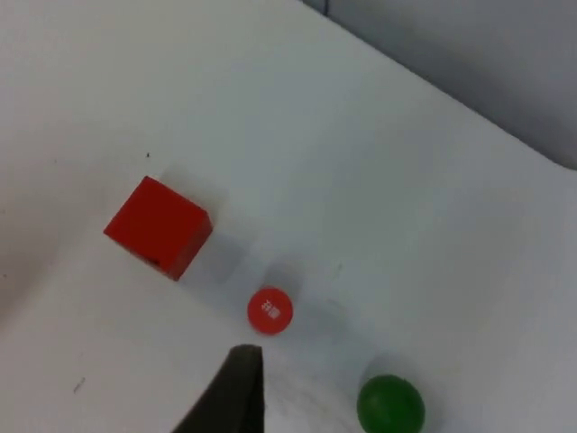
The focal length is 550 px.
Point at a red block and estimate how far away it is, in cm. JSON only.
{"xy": [159, 225], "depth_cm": 36.4}
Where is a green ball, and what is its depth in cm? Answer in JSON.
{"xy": [389, 403], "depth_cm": 35.4}
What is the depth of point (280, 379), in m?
0.39
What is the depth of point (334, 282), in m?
0.41
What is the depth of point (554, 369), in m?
0.41
